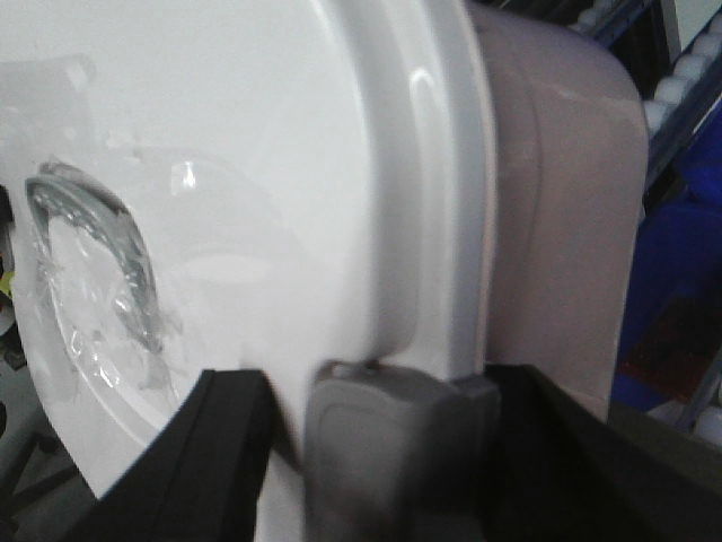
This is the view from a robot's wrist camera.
Q: From the viewpoint of this shot, is the grey latch seen at [395, 412] under 4 in away?
A: Yes.
Q: In this picture, how far from the camera is point [33, 45] in inches?
A: Approximately 5.9 in.
Q: Give an estimate of the distance between the grey latch seen at [395, 412] and point [612, 167]. Use inches.
A: Approximately 2.7 in.
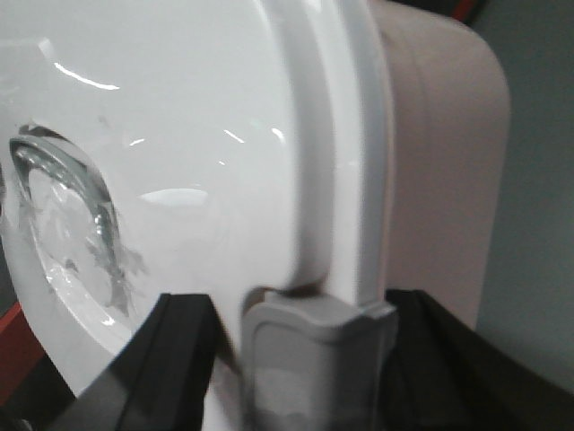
Q: From the viewpoint of this shot, is point [209, 269] under 8 in away?
A: Yes.
Q: In this picture, how far from the camera is the matching latch seen at [314, 351] in inches?
A: Approximately 3.1 in.
Q: Give an estimate of the distance between point [382, 247] and the matching latch seen at [314, 351]. Use inches.
A: Approximately 0.9 in.
